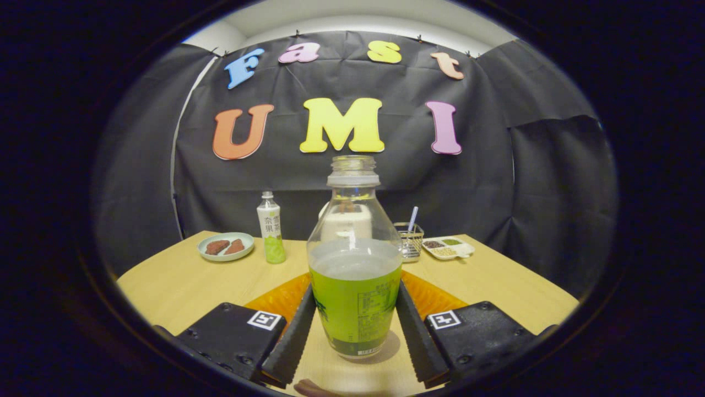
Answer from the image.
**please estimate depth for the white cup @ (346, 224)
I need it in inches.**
The depth is 3.9 inches.

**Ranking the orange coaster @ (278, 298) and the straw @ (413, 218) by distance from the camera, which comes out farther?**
The farther one is the straw.

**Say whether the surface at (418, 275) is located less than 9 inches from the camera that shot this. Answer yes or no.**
No.

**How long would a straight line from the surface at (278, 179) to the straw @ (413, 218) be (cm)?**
~53.7 centimetres

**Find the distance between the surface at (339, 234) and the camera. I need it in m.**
About 0.098 metres from the camera.

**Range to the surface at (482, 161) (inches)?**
About 26.9 inches from the camera.

